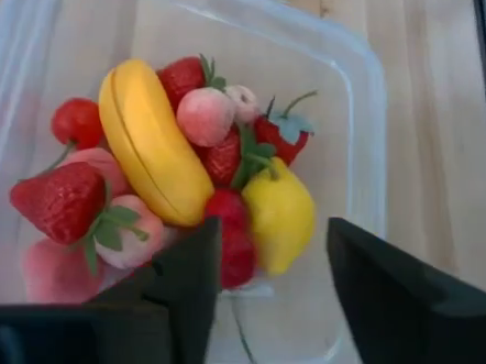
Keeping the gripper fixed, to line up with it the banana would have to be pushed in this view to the right.
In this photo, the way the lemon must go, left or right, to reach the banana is left.
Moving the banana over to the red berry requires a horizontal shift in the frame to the right.
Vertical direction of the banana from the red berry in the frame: up
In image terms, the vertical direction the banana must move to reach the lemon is down.
